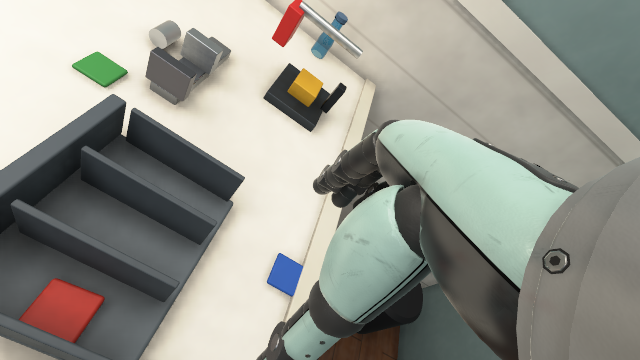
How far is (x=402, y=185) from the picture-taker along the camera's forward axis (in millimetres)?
99

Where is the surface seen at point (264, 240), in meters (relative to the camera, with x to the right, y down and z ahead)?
(-0.091, 0.099, 0.511)

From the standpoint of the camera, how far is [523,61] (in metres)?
0.831

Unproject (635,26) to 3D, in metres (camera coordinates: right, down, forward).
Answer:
(0.739, -0.360, 0.730)

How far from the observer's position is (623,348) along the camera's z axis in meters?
0.035

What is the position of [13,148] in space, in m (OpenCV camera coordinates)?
(-0.379, -0.039, 0.386)

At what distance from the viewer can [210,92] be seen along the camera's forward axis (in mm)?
609

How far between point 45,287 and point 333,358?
1355mm

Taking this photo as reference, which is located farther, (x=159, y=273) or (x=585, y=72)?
(x=585, y=72)

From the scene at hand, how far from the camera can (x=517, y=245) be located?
0.057 m

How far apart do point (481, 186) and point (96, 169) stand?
42.2cm

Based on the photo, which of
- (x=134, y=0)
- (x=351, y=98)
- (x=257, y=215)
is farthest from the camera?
(x=351, y=98)

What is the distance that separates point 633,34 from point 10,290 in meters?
1.227

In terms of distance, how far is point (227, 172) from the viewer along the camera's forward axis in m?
0.440

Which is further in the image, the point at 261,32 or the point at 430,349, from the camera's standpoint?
the point at 430,349

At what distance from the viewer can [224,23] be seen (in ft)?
2.441

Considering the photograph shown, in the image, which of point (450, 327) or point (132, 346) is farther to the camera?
point (450, 327)

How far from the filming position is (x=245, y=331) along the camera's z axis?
425 mm

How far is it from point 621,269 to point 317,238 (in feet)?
1.747

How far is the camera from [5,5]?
0.472 metres

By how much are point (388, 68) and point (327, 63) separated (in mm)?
189

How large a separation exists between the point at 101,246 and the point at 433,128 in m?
0.339

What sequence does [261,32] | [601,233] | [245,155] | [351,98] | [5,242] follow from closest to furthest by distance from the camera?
[601,233]
[5,242]
[245,155]
[261,32]
[351,98]
